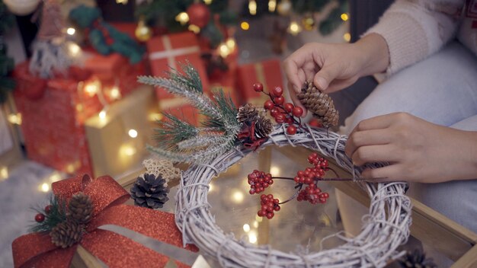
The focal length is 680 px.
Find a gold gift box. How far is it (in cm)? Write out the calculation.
Position in the image: (122, 133)
Edge pixels: (95, 176), (150, 87)
Apparent size = √((150 - 95)² + (176 - 87)²) = 105 px
Real size ≈ 22.1 cm
Distance from the camera = focal length × real size / apparent size = 680 × 22.1 / 105 = 143.1 cm
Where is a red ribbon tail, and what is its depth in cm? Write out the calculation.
Position in the image: (143, 220)
Edge pixels: (101, 212), (198, 249)
Apparent size = √((198 - 101)² + (249 - 212)²) = 104 px
Real size ≈ 12.2 cm
Distance from the camera = focal length × real size / apparent size = 680 × 12.2 / 104 = 79.8 cm
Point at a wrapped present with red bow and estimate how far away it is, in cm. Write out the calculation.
Position in the image: (69, 107)
Edge pixels: (27, 150), (123, 57)
Apparent size = √((123 - 27)² + (150 - 57)²) = 134 px
Real size ≈ 27.7 cm
Distance from the camera = focal length × real size / apparent size = 680 × 27.7 / 134 = 140.6 cm
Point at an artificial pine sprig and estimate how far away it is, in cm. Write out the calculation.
Position in the image: (190, 135)
Edge pixels: (173, 69), (210, 159)
Apparent size = √((210 - 173)² + (159 - 69)²) = 97 px
Real size ≈ 12.1 cm
Distance from the camera = focal length × real size / apparent size = 680 × 12.1 / 97 = 84.8 cm
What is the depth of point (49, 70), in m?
1.361
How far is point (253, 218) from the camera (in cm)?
83.6
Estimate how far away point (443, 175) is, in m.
0.819
